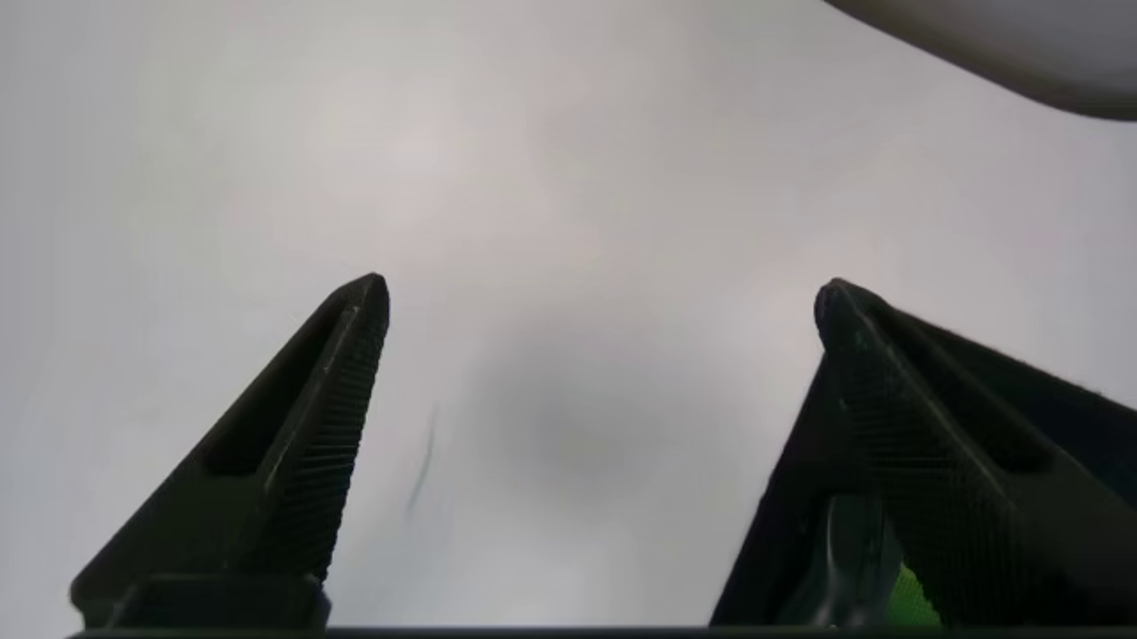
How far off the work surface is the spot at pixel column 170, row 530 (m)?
0.245
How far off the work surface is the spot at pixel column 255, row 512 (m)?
0.244
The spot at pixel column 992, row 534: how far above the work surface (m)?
0.255
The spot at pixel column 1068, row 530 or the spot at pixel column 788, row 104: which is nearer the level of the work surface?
spot at pixel column 788, row 104
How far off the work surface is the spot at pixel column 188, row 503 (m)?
0.242
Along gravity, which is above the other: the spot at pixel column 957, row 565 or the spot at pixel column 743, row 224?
spot at pixel column 957, row 565
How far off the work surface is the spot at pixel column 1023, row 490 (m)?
0.254
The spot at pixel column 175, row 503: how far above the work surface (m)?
0.241
